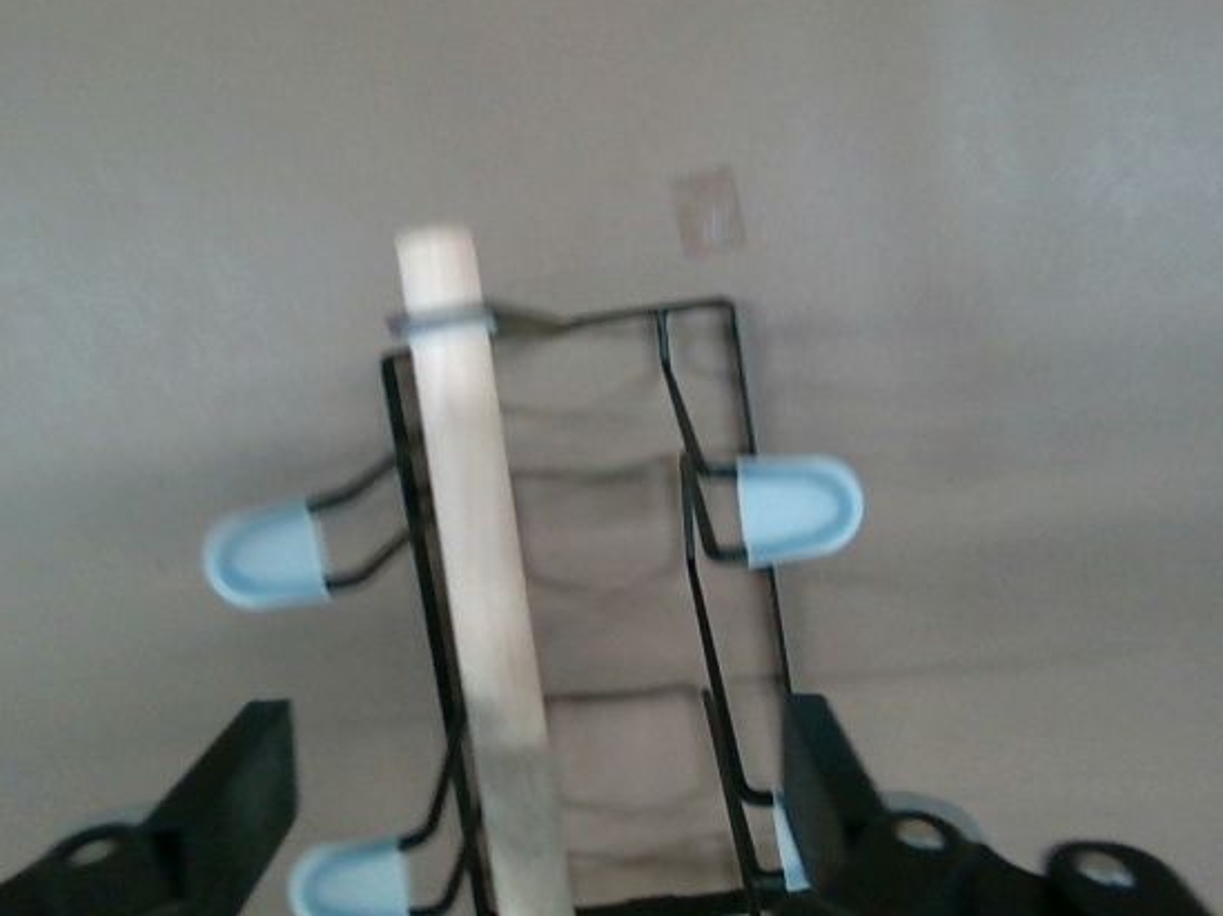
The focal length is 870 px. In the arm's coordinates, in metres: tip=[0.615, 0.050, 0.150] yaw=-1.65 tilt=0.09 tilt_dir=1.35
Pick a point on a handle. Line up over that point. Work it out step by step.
Handle: at (484, 629)
Where the gripper would land: (553, 678)
Offset right in the picture ~ -0.013 m
Offset up in the picture ~ 0.013 m
Picture right, in the arm's axes = (cos(yaw), sin(yaw)) = (cos(-1.65), sin(-1.65)) = (-0.079, -0.997)
Picture up, in the arm's axes = (-sin(yaw), cos(yaw)) = (0.997, -0.079)
Move = offset right * picture right + offset up * picture up = -0.013 * (-0.079, -0.997) + 0.013 * (0.997, -0.079) = (0.014, 0.012) m
Target = tip + move = (0.615, 0.050) + (0.014, 0.012) = (0.629, 0.062) m
Length of the move = sqrt(0.014**2 + 0.012**2) = 0.018 m
Lined up already (within 0.02 m)? 0.018 < 0.02, so yes
